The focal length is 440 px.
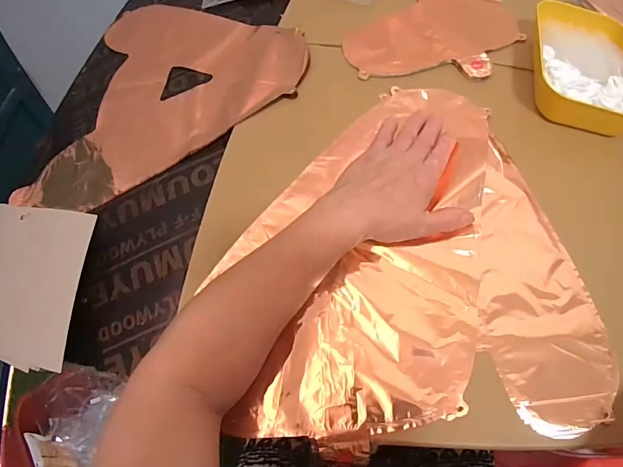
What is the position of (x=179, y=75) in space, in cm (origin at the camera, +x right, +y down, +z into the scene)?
(-18.5, -20.8, 55.5)

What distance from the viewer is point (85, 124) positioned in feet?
1.767

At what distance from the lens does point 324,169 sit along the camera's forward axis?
449mm

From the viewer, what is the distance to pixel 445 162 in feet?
1.400

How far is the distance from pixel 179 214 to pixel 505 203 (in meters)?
0.339

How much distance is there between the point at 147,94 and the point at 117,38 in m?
0.176

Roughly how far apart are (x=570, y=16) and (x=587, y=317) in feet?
1.278

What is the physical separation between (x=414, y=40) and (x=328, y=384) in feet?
1.379

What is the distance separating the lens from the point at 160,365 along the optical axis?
0.294 metres

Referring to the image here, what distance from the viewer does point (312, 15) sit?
563 millimetres

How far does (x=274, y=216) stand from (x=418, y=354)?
19.0 cm

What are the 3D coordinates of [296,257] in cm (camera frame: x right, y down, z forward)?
(-1.2, 1.9, 35.2)

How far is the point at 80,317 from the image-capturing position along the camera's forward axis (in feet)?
1.401

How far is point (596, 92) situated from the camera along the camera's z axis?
0.401 metres

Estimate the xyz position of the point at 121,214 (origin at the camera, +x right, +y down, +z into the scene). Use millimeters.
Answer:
(-218, -21, 471)

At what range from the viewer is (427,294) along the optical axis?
382 millimetres

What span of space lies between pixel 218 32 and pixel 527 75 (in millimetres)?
433

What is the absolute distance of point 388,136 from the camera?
45.0 centimetres
